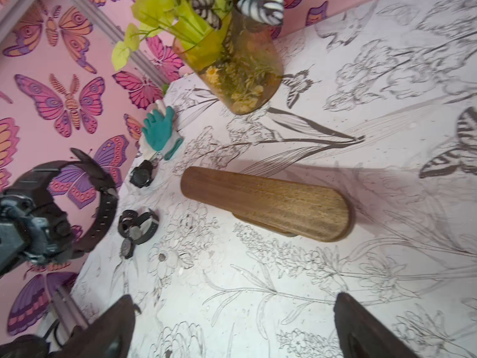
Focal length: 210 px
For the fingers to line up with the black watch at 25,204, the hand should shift 14 cm to the left.
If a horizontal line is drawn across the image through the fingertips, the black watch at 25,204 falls above it.
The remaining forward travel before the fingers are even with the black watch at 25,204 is 5 cm.
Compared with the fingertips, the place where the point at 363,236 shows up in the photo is higher.
